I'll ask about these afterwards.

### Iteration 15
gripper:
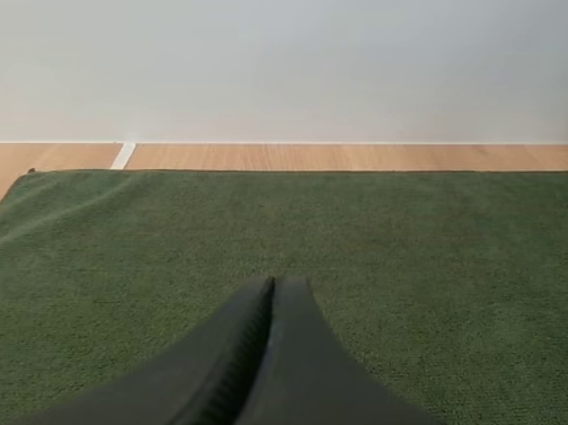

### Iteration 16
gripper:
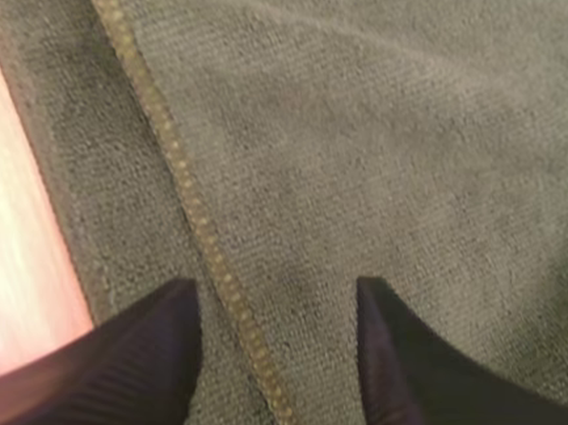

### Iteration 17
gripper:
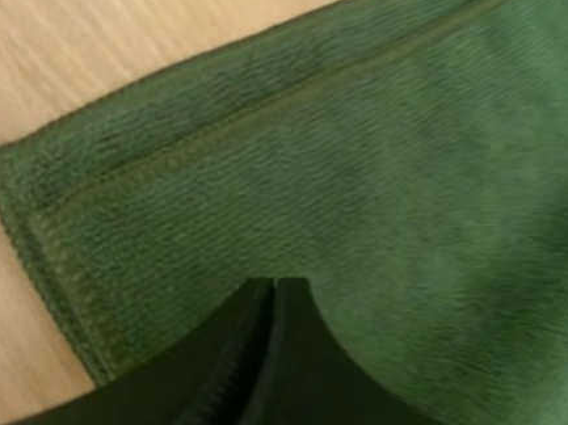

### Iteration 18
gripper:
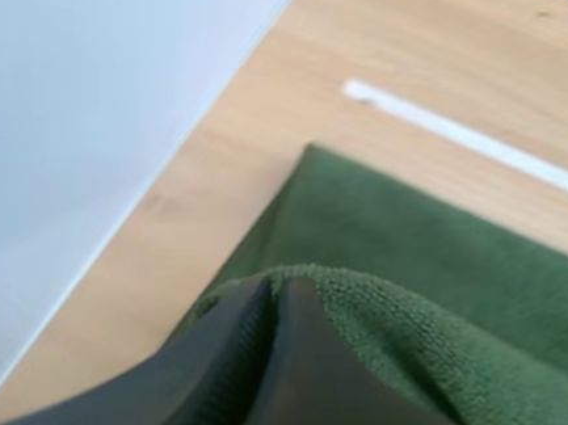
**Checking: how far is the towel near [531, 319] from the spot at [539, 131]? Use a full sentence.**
The distance separating the towel near [531, 319] and the spot at [539, 131] is roughly 0.116 m.

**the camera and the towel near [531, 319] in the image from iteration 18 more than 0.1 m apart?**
yes

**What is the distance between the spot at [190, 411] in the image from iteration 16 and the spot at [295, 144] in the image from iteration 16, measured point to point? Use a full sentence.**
As the crow flies, the spot at [190, 411] in the image from iteration 16 to the spot at [295, 144] in the image from iteration 16 is 0.080 m.

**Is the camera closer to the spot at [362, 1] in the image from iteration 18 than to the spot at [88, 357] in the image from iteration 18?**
no

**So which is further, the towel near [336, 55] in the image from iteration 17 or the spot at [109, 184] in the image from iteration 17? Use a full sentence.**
Between the towel near [336, 55] in the image from iteration 17 and the spot at [109, 184] in the image from iteration 17, the greater distance from the camera belongs to the towel near [336, 55] in the image from iteration 17.

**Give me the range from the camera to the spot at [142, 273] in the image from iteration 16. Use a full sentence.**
Relative to the camera, the spot at [142, 273] in the image from iteration 16 sits at a depth of 0.145 m.

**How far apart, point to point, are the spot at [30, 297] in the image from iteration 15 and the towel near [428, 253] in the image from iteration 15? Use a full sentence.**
The distance from the spot at [30, 297] in the image from iteration 15 to the towel near [428, 253] in the image from iteration 15 is 0.254 m.

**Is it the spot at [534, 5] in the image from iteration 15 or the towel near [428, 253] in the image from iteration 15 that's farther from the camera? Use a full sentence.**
In terms of distance to the camera, between the spot at [534, 5] in the image from iteration 15 and the towel near [428, 253] in the image from iteration 15 the larger belongs to the spot at [534, 5] in the image from iteration 15.

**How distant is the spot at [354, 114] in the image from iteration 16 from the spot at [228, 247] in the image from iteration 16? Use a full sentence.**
distance from the spot at [228, 247] in the image from iteration 16 to the spot at [354, 114] in the image from iteration 16 is roughly 0.058 m

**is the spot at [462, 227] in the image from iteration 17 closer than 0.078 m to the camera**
no

